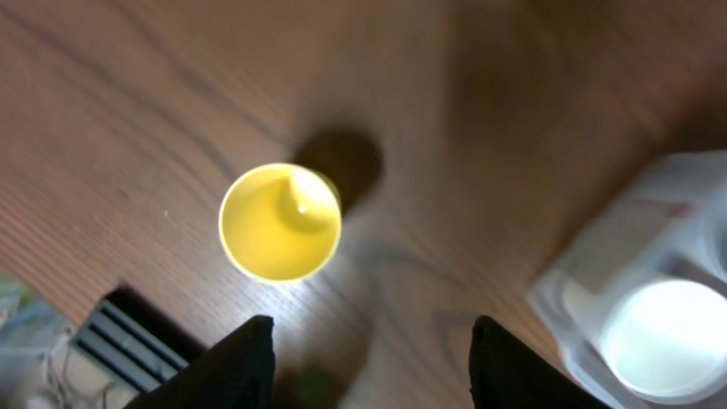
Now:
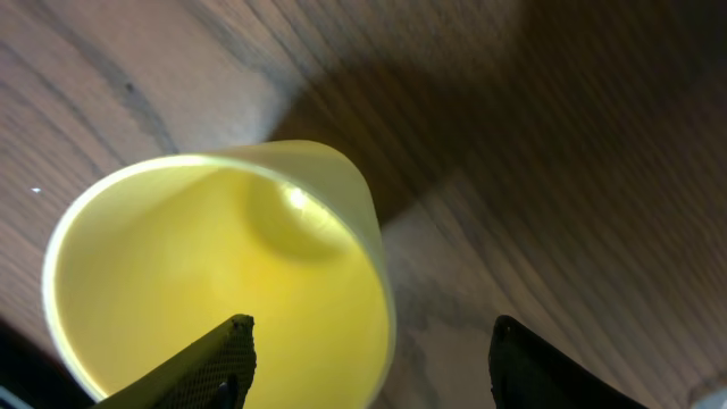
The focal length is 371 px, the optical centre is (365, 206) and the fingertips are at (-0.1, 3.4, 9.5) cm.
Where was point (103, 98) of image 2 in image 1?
[204, 161]
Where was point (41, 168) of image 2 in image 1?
[170, 200]
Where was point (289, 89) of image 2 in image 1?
[293, 148]
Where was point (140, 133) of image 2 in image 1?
[222, 177]
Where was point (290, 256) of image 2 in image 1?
[297, 230]
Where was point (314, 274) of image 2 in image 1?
[307, 239]
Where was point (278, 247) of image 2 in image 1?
[292, 226]
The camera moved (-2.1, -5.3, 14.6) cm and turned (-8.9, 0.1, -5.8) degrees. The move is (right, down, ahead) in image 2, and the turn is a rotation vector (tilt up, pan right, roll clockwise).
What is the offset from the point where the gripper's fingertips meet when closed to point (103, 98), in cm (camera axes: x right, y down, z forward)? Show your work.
In image 1: (204, 161)
Lens distortion: small
With the camera's turn undone = (204, 161) rotated by (8.9, -0.1, 5.8) degrees = (206, 84)
Parallax in x = 206 - 103 = 103 px
Pixels from centre = 206 - 365 = -159 px
Depth = (focal length × move right - pixels from centre × move ahead) / parallax = (371 × (-2.1) - (-159) × 14.6) / 103 = (-779.1 - (-2321.4)) / 103 = 1542.3 / 103 = 15.0 cm
Right of the camera ≈ -10.8 cm
Down from the camera ≈ -4.4 cm
Offset = (right, down, depth) - fingertips = (-10.8, -4.4, 15.0) - (-0.1, 3.4, 9.5) = (-10.7, -7.8, 5.5) cm
If I closed now, would that point be between the fingertips? no
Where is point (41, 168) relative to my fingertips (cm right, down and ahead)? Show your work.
In image 1: (170, 200)
Lens distortion: small
With the camera's turn undone = (170, 200) rotated by (8.9, -0.1, 5.8) degrees = (170, 122)
Parallax in x = 170 - 41 = 129 px
Pixels from centre = 170 - 365 = -195 px
Depth = (focal length × move right - pixels from centre × move ahead) / parallax = (371 × (-2.1) - (-195) × 14.6) / 129 = (-779.1 - (-2847)) / 129 = 2067.9 / 129 = 16.0 cm
Right of the camera ≈ -14.2 cm
Down from the camera ≈ -1.7 cm
Offset = (right, down, depth) - fingertips = (-14.2, -1.7, 16.0) - (-0.1, 3.4, 9.5) = (-14.1, -5.1, 6.5) cm
If I closed now, would that point be between the fingertips? no
